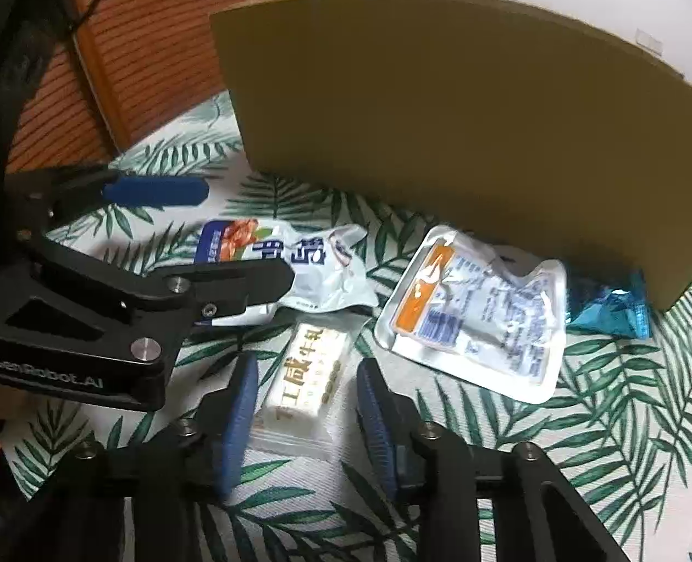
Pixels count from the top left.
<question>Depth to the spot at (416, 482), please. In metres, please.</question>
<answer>0.066 m</answer>
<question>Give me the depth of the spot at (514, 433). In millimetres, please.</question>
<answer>111 mm</answer>
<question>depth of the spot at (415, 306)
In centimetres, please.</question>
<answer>14.5 cm</answer>
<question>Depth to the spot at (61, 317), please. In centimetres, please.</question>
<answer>5.9 cm</answer>
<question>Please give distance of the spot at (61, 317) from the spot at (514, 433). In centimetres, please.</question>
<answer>15.3 cm</answer>
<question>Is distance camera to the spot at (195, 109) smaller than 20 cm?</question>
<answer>No</answer>
